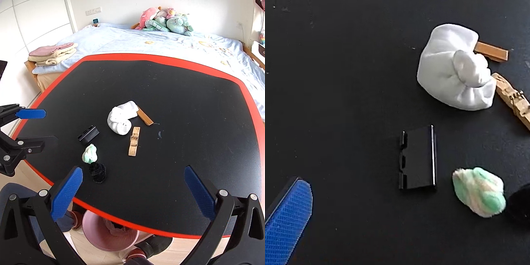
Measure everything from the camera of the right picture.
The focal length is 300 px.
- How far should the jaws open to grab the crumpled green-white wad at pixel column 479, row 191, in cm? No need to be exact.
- 3 centimeters
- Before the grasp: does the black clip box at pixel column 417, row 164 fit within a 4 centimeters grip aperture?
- yes
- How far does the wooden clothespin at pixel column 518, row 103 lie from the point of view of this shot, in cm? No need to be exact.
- 23 centimeters
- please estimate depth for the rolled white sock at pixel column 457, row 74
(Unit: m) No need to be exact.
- 0.20 meters
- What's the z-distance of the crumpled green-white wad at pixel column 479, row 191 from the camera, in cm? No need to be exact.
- 18 centimeters
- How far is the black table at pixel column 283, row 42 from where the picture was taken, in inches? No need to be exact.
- 9 inches
